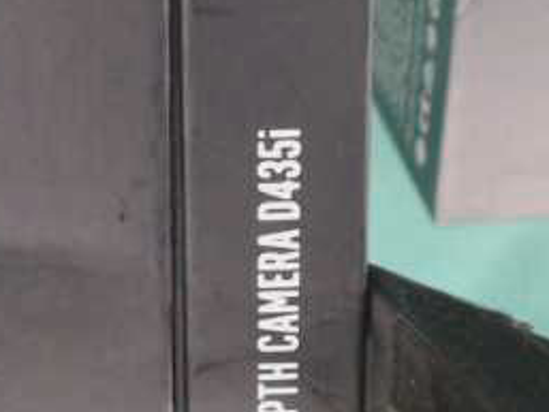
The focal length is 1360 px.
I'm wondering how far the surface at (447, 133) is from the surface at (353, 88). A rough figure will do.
14 cm

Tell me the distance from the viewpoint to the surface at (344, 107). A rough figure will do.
15 cm

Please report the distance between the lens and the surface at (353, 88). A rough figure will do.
15 cm

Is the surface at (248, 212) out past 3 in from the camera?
yep

